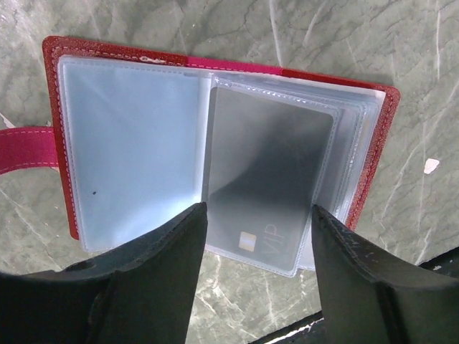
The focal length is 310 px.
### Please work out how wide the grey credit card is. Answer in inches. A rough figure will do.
2 inches

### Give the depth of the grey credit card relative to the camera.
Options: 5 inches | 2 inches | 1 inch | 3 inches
5 inches

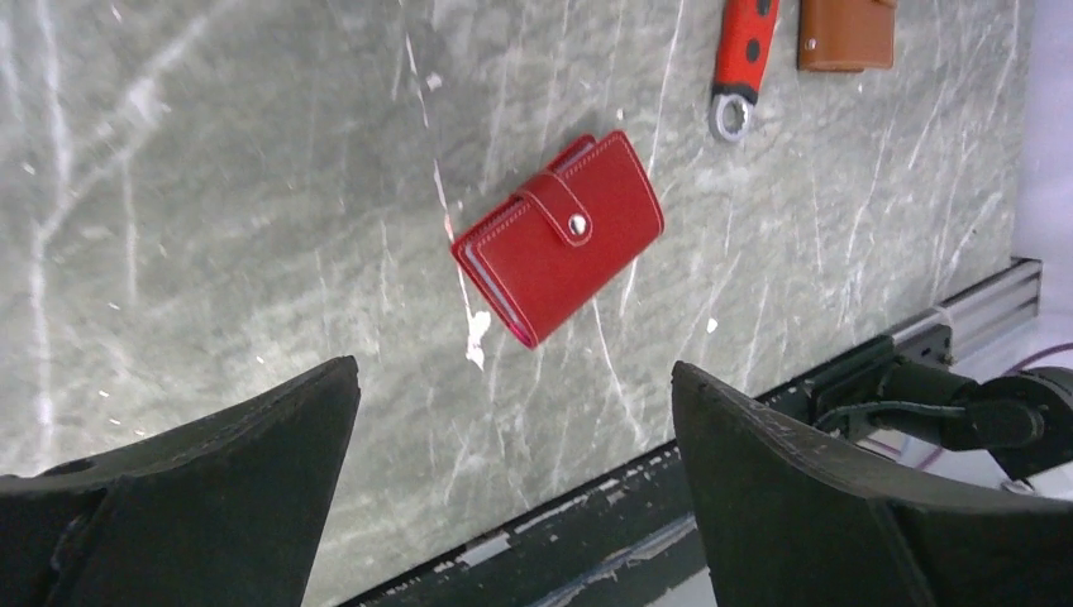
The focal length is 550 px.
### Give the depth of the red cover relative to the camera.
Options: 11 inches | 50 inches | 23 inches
11 inches

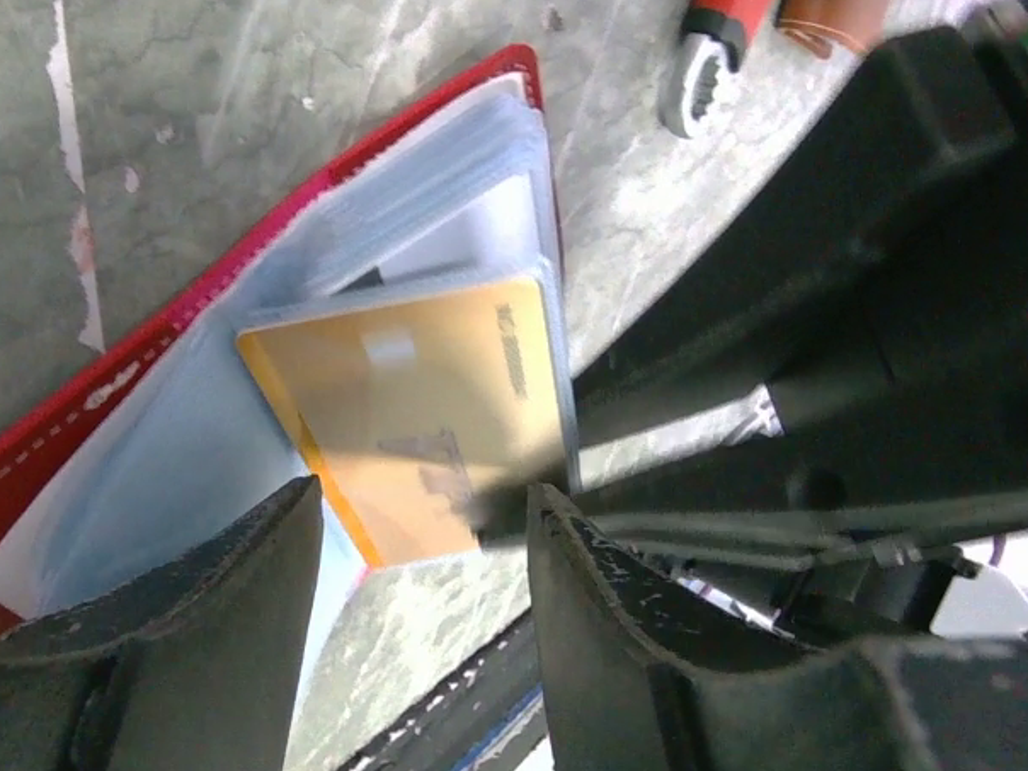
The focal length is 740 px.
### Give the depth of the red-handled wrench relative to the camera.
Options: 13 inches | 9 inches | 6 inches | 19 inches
9 inches

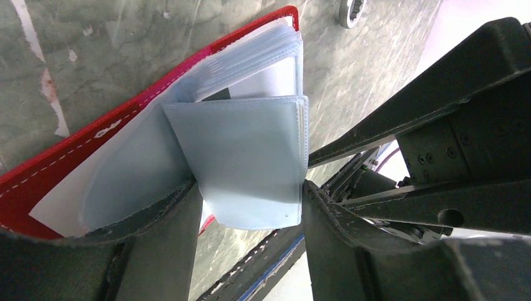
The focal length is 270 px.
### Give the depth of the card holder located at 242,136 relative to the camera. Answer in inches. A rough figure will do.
4 inches

